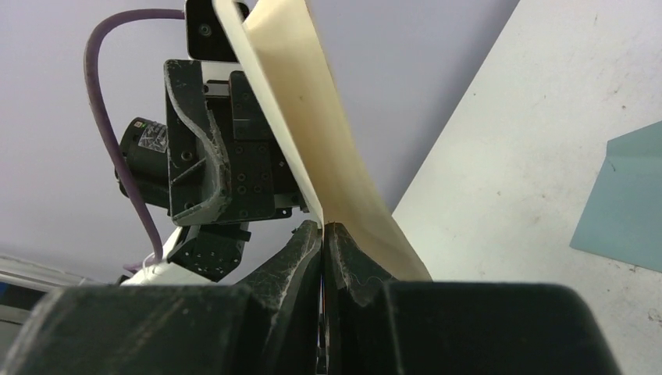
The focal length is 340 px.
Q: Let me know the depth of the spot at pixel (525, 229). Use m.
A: I'd say 0.44 meters.
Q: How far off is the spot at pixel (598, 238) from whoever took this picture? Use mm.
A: The depth is 356 millimeters.
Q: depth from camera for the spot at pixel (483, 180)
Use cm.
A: Its depth is about 54 centimeters.
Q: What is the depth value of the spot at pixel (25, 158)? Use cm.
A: 61 centimeters from the camera.
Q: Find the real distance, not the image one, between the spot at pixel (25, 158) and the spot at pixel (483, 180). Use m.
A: Roughly 0.80 meters in a straight line.
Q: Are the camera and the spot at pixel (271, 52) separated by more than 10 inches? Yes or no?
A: no
